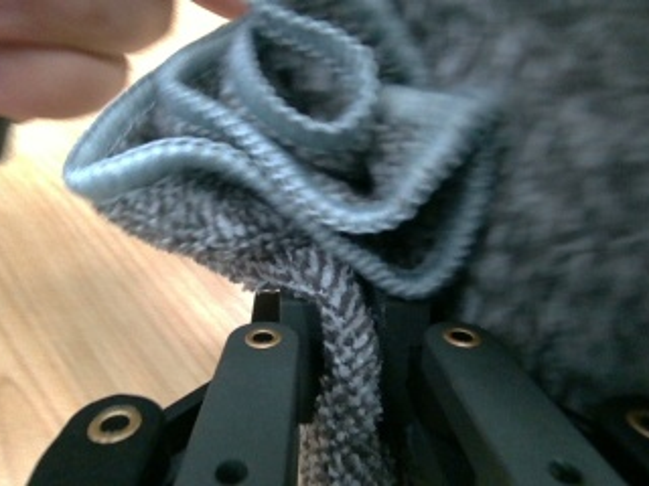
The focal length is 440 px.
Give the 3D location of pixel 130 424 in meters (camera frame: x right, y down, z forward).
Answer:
(-0.025, 0.023, 0.055)

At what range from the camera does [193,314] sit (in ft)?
0.52

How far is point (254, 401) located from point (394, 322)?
0.03 metres

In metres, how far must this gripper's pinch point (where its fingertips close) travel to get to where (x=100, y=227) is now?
0.12

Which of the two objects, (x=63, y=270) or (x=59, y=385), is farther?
(x=63, y=270)

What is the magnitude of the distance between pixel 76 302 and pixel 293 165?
0.12 meters

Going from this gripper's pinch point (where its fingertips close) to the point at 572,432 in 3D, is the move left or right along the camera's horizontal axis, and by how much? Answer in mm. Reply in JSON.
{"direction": "right", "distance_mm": 27}

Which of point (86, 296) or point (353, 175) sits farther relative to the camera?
point (86, 296)

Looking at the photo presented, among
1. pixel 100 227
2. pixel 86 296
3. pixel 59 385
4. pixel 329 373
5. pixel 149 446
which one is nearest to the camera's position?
pixel 149 446

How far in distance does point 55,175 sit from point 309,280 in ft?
0.58

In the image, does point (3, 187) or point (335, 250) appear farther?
point (3, 187)

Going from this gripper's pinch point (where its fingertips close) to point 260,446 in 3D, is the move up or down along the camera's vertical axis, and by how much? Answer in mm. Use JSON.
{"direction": "down", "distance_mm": 17}

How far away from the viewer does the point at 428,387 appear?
6.8 centimetres

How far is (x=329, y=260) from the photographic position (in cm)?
8.2

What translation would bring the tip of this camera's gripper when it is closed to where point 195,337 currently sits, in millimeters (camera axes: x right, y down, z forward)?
(-47, 27, 39)

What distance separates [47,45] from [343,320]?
72 mm

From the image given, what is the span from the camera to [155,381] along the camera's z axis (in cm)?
14.2

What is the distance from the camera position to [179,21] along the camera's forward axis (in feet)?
0.96

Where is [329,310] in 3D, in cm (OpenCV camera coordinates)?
(0.1, 1.2, 7.9)

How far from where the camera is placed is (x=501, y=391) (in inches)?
2.35

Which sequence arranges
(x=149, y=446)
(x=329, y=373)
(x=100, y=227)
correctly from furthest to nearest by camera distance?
(x=100, y=227), (x=329, y=373), (x=149, y=446)

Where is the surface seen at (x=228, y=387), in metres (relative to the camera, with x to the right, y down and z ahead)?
(-0.013, 0.020, 0.059)

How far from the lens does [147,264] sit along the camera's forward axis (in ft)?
0.56

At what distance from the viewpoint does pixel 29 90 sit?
78 millimetres

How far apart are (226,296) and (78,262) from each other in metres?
0.06

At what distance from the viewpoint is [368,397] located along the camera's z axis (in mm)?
75

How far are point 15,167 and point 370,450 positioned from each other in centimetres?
21.8
